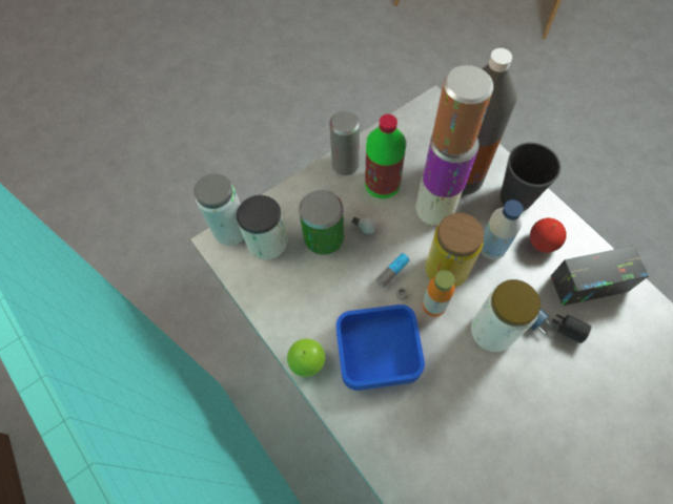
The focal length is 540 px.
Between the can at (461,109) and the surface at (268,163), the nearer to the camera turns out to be the can at (461,109).
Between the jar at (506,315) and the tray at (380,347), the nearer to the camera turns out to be the jar.
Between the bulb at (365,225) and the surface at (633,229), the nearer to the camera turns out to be the bulb at (365,225).
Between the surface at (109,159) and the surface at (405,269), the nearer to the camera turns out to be the surface at (405,269).
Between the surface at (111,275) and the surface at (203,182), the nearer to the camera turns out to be the surface at (203,182).
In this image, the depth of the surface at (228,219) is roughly 90.4 cm.
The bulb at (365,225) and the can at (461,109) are 32.1 cm apart.
